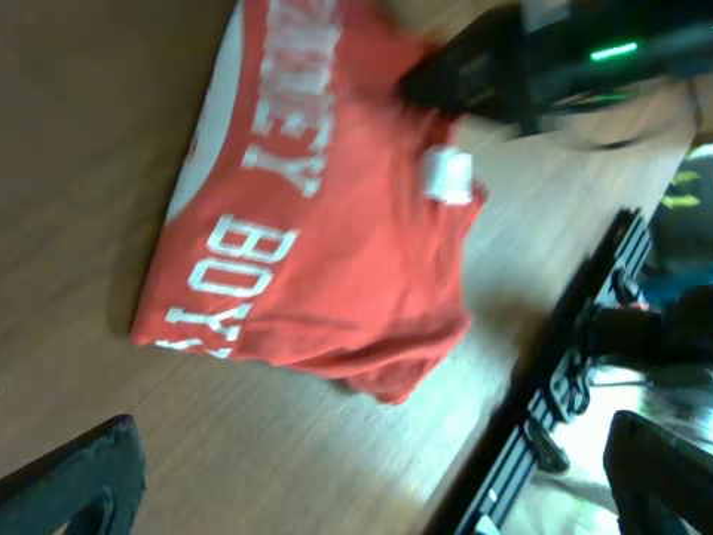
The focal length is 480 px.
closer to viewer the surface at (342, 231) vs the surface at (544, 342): The surface at (342, 231)
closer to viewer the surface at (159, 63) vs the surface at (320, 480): The surface at (159, 63)
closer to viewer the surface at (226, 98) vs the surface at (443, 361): The surface at (226, 98)
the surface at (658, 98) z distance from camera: 657 mm
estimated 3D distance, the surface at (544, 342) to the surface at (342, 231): 308 mm
